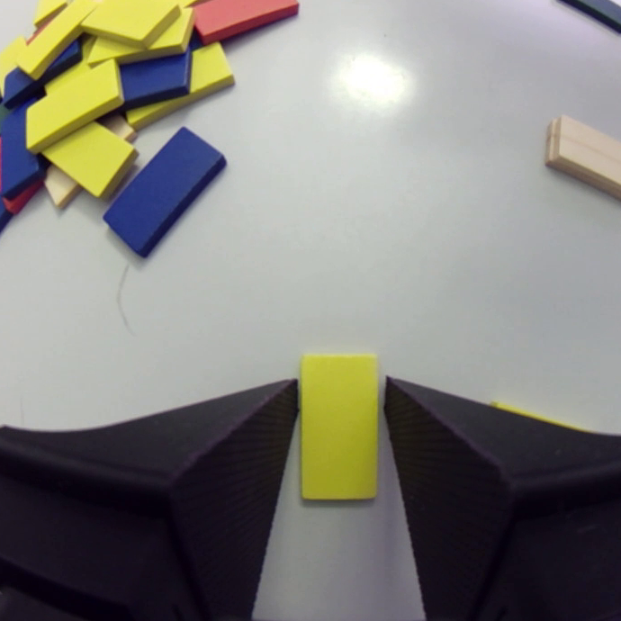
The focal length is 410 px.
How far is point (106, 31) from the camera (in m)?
0.116
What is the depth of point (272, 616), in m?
0.101
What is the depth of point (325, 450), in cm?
12.2
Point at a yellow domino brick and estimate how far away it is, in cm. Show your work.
Pixel: (337, 375)
Opposite edges: (301, 427), (377, 427)
Apparent size = 377 − 301 = 76 px
Physical size ≈ 2.4 cm
Depth = focal length × physical size ÷ apparent size = 410 × 2.4 ÷ 76 = 12.9 cm
